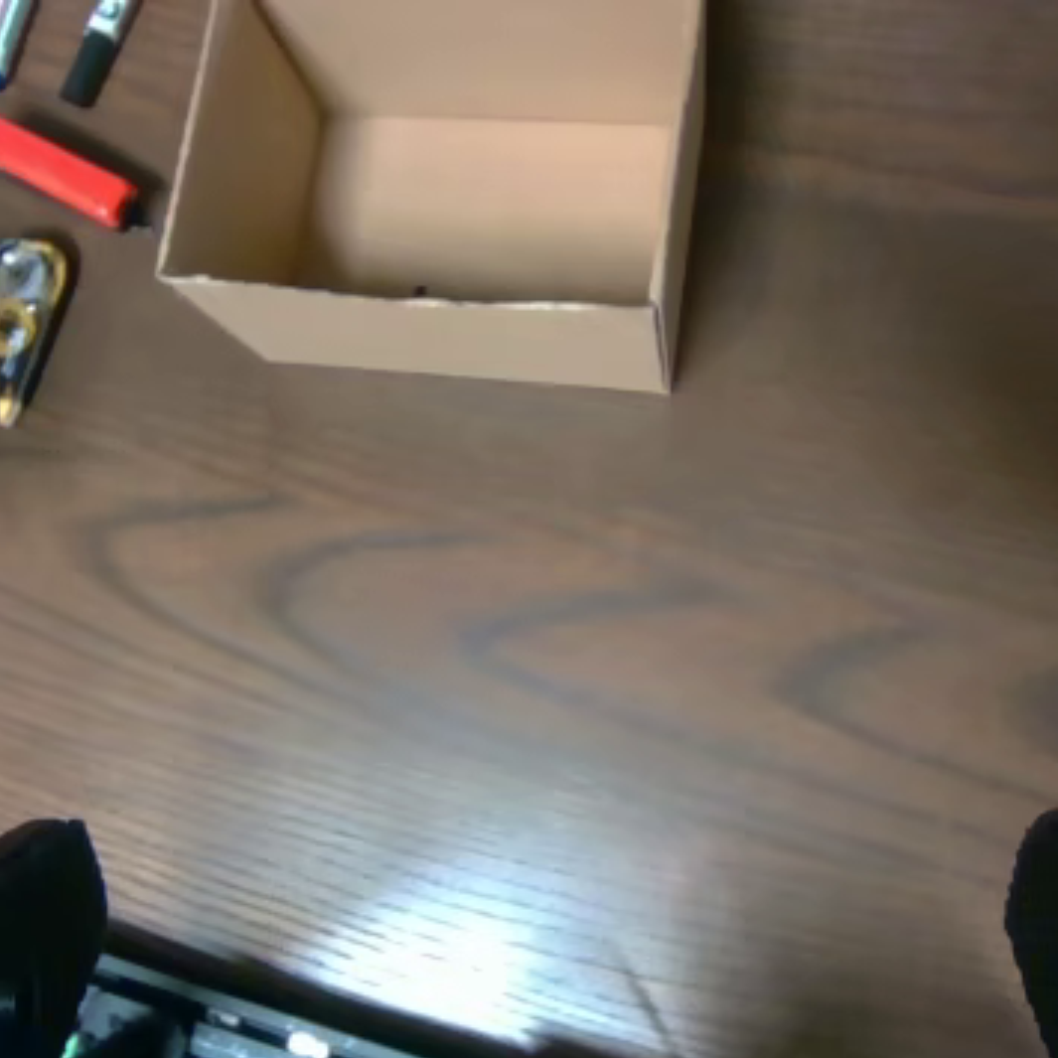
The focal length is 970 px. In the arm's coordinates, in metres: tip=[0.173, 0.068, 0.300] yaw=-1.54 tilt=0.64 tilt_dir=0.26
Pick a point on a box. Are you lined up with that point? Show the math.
Box: pixel (430, 198)
Where the gripper would land if lowered vertically: (671, 761)
Offset right in the image ~ -0.109 m
Offset up in the image ~ 0.259 m
Image right, in the arm's axes = (cos(yaw), sin(yaw)) = (cos(-1.54), sin(-1.54)) = (0.031, -1.000)
Image up, in the arm's axes = (-sin(yaw), cos(yaw)) = (1.000, 0.031)
Move = offset right * image right + offset up * image up = -0.109 * (0.031, -1.000) + 0.259 * (1.000, 0.031) = (0.256, 0.117) m
New position = tip + move = (0.173, 0.068) + (0.256, 0.117) = (0.429, 0.185) m
Distance to move = sqrt(0.256**2 + 0.117**2) = 0.281 m
Lined up (within 0.02 m)? 0.281 >= 0.02, so no
